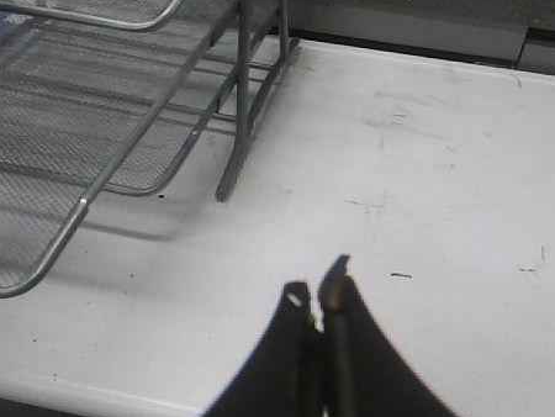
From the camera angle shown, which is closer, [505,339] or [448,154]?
[505,339]

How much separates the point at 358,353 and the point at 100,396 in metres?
0.317

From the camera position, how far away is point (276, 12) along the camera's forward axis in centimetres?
60.4

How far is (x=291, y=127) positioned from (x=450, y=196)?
16.4cm

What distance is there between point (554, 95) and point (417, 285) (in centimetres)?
33.9

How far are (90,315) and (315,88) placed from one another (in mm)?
337

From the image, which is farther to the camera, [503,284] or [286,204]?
[286,204]

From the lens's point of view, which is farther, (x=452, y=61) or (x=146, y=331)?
(x=452, y=61)

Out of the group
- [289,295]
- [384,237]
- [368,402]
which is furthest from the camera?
[384,237]

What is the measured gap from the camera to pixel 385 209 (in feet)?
1.637

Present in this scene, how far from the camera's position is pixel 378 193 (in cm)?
51.3

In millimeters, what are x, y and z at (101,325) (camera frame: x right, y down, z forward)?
(-112, 74, 404)

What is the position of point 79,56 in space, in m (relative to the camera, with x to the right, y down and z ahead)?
(-0.204, -0.158, 0.632)

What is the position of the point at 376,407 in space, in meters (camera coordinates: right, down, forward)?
(0.012, 0.023, 0.074)

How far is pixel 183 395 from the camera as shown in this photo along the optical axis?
37.1 cm

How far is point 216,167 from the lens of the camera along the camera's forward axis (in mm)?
529

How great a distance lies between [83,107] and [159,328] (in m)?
0.258

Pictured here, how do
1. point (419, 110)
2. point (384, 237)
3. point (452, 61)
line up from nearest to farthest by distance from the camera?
point (384, 237) < point (419, 110) < point (452, 61)

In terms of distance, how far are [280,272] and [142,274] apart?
0.317 ft

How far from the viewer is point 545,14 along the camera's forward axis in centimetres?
62.1

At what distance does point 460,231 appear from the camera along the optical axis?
0.482 meters

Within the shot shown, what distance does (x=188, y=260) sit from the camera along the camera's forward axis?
0.448 m

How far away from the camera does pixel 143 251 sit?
453 mm
